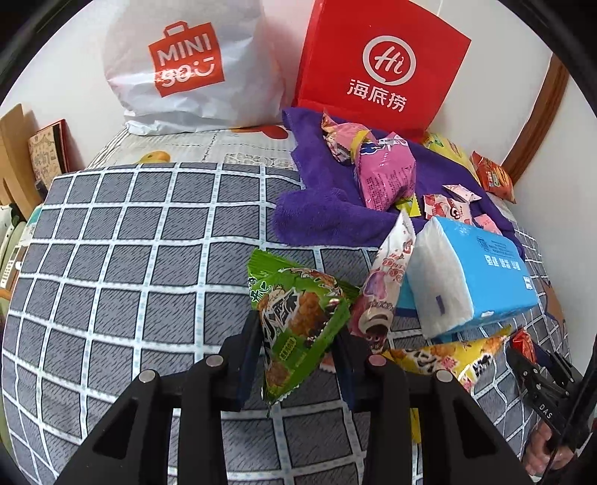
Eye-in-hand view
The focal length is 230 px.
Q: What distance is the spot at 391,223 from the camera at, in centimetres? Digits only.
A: 16.8
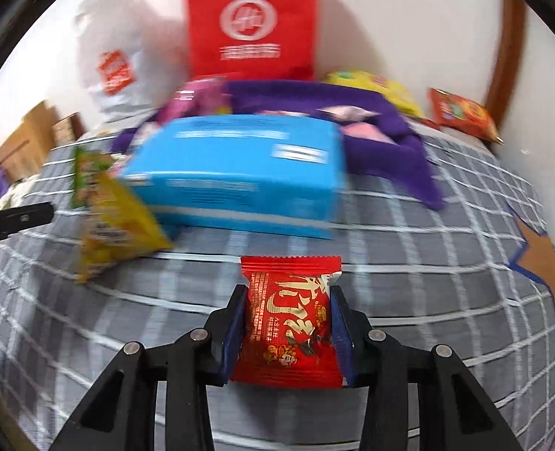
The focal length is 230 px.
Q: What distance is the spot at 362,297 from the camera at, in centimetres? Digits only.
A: 13.3
